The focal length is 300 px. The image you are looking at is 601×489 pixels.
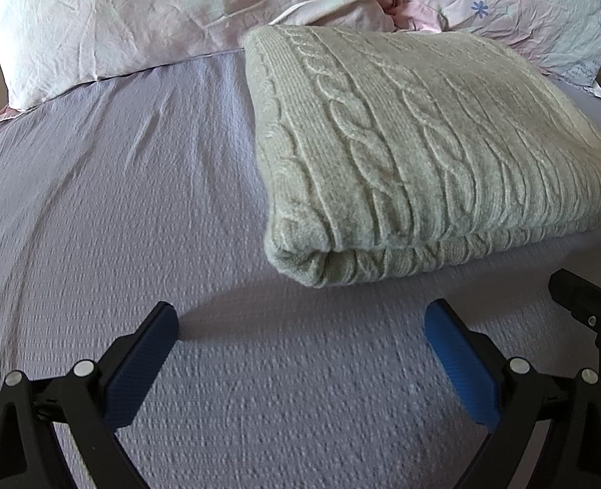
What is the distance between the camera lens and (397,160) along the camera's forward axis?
89 millimetres

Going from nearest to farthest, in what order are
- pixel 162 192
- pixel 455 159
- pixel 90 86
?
pixel 455 159
pixel 162 192
pixel 90 86

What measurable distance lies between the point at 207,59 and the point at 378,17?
187mm

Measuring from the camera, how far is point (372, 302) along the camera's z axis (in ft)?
0.381

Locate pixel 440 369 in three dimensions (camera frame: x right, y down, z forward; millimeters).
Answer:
(55, 50, 100)

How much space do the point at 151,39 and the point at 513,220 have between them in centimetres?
32.3

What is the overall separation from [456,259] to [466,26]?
34.2cm

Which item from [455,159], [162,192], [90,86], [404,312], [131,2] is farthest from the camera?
[90,86]

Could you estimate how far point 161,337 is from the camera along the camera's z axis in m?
0.093

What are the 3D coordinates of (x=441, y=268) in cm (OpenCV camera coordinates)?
(6.4, 1.2, 12.5)

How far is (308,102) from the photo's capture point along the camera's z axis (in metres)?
0.101

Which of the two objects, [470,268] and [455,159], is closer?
[455,159]

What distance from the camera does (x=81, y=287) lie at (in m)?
0.115

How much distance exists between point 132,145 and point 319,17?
0.708 feet

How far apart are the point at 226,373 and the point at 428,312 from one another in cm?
7.9

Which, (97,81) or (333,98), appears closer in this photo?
(333,98)

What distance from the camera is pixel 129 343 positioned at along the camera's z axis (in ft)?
0.255

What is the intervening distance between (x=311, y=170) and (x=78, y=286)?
0.123 m

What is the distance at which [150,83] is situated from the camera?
220 mm

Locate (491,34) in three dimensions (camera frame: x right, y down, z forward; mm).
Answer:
(252, -269, 255)

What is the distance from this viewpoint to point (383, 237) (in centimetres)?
8.9

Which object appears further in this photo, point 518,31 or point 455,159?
point 518,31

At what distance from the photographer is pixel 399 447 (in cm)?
8.5
